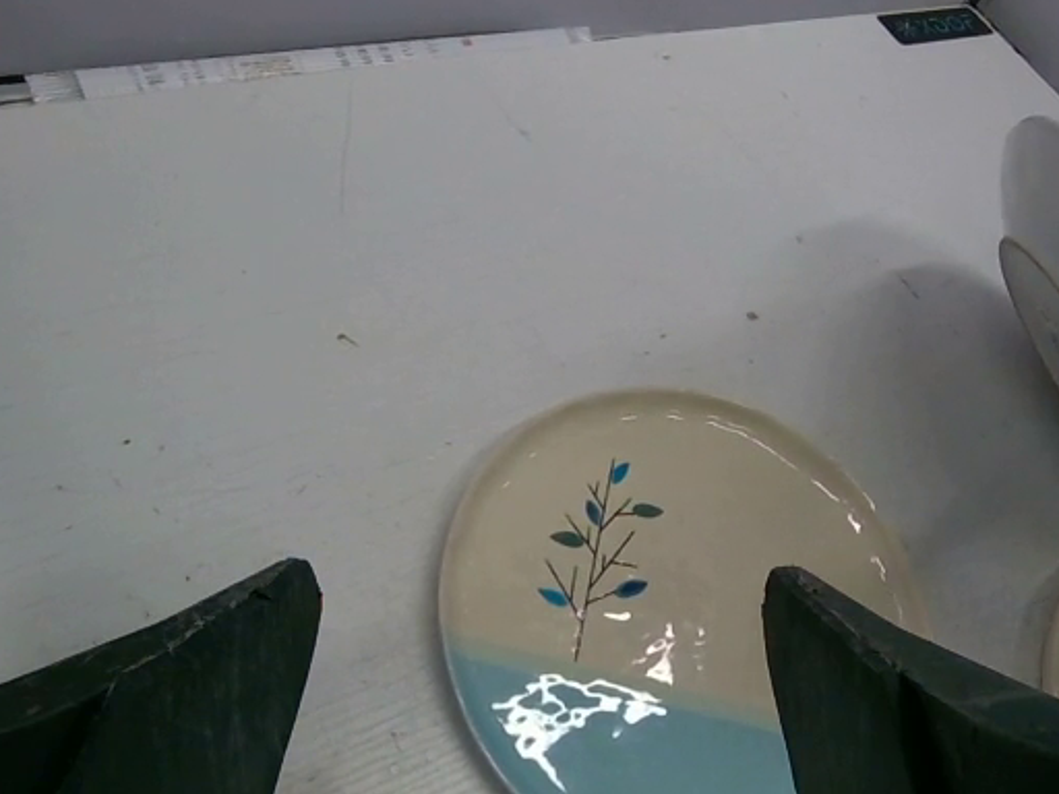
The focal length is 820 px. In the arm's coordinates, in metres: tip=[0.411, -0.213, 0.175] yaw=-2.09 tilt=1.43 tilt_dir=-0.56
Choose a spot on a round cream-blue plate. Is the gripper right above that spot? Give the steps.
Round cream-blue plate: pixel (619, 534)
Spot straight below the gripper: (433, 767)
Gap right in the picture ≈ 0.067 m
Gap up in the picture ≈ 0.095 m
Picture right, in the arm's axes = (cos(yaw), sin(yaw)) = (cos(-2.09), sin(-2.09)) = (-0.496, -0.868)
Picture up, in the arm's axes = (-sin(yaw), cos(yaw)) = (0.868, -0.496)
Move = gap right × picture right + gap up × picture up = 0.067 × (-0.496, -0.868) + 0.095 × (0.868, -0.496) = (0.049, -0.105) m
Goal = tip + move = (0.411, -0.213) + (0.049, -0.105) = (0.460, -0.318) m
Length of the move = √(0.049² + (-0.105)²) = 0.116 m
Lined up (within 0.02 m)? 0.116 ≥ 0.02, so no
